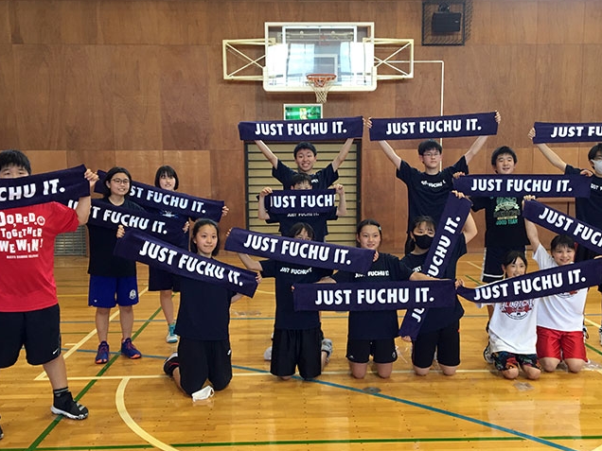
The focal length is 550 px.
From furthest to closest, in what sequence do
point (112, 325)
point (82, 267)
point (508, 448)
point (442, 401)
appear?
point (82, 267), point (112, 325), point (442, 401), point (508, 448)

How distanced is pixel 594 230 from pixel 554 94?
32.0 feet

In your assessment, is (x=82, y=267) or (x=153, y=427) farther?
(x=82, y=267)

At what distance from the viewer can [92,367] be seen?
630 cm

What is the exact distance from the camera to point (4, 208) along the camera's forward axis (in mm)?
4398

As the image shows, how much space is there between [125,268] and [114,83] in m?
9.35

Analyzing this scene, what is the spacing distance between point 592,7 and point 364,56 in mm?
6093

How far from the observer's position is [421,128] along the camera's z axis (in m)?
7.26

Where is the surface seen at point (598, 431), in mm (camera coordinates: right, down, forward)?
(2499, 1733, 4530)

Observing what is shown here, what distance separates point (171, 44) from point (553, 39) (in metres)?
9.87

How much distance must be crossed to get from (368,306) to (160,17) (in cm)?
1133

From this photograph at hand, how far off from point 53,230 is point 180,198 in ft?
8.56

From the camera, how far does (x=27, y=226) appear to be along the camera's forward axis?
443 cm

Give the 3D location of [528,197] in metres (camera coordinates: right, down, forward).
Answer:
(2.61, -0.32, 6.27)

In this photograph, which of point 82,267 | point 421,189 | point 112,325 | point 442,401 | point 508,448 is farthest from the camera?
point 82,267

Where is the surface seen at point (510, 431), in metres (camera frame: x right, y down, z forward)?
(1.77, 1.74, 4.55)

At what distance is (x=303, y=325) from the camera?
5.70m

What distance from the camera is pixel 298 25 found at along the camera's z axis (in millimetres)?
13979

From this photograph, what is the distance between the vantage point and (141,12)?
1409cm

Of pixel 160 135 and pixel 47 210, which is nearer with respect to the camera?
pixel 47 210

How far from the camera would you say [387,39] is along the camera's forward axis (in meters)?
14.1

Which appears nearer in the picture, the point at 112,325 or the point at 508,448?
the point at 508,448

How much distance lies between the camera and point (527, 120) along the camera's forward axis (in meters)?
14.5
